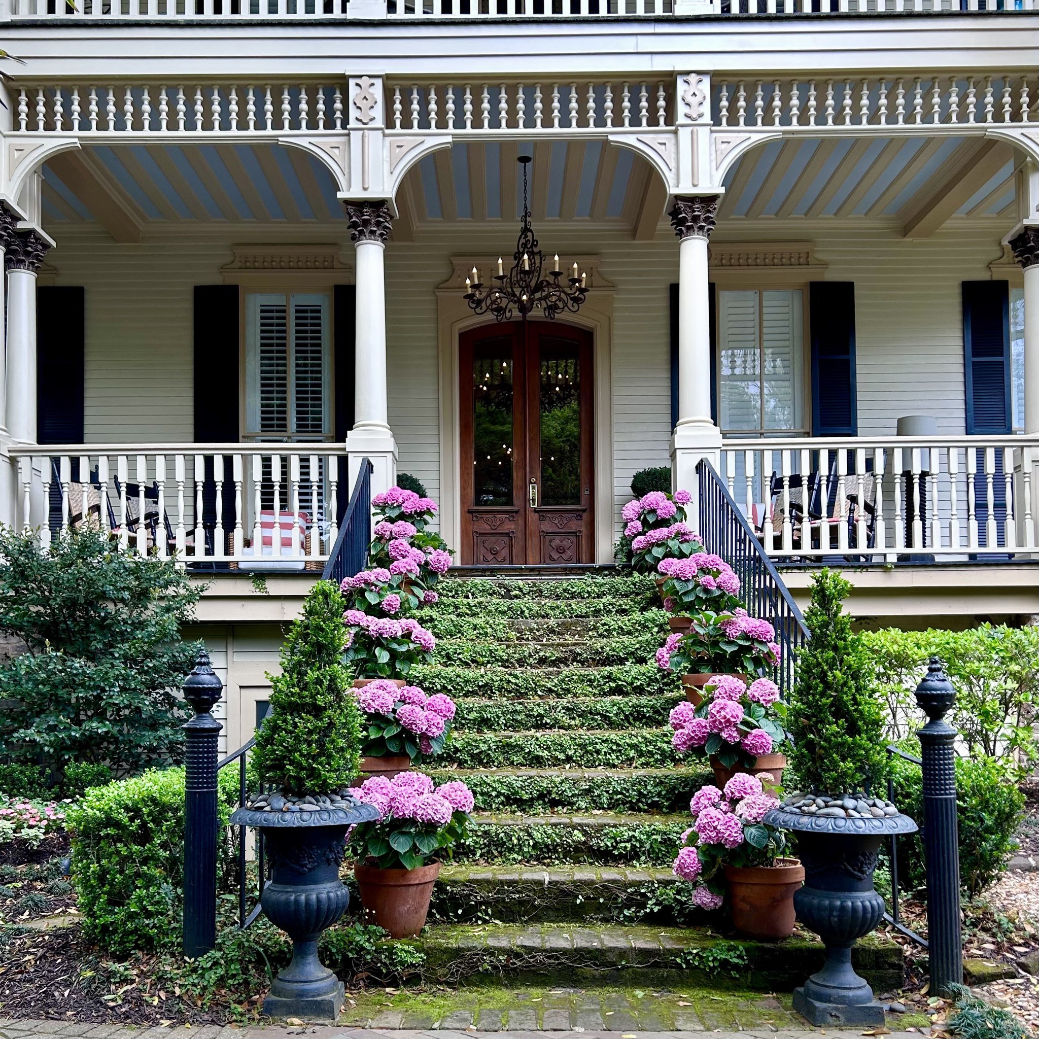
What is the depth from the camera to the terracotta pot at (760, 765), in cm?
525.0
